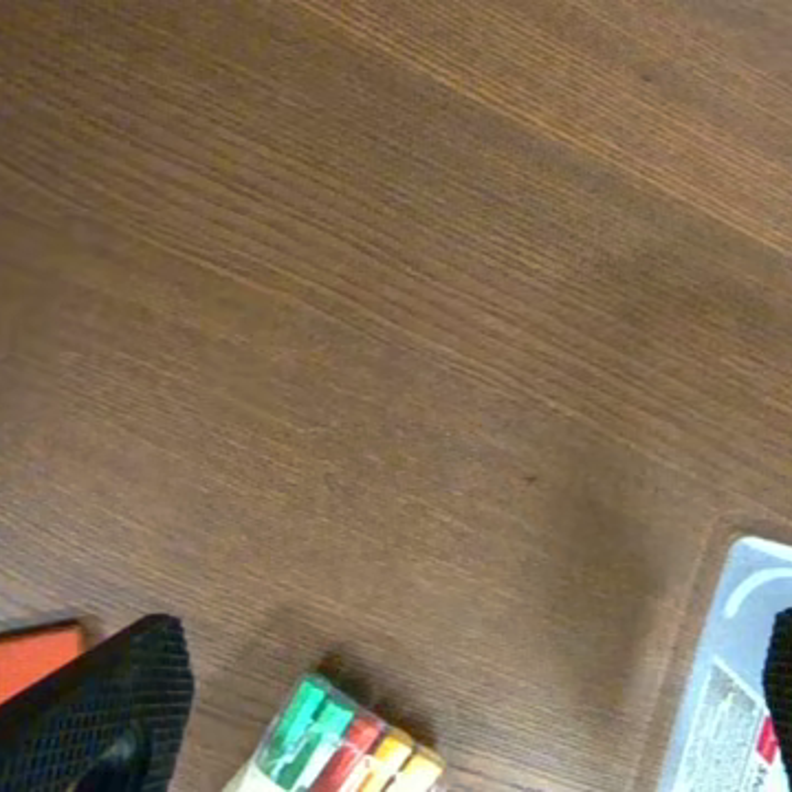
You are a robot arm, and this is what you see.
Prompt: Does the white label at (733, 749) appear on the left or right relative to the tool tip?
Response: For the white label at (733, 749), it's right.

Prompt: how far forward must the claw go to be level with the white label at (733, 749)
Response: Roughly 0.094 metres ahead of the tips.

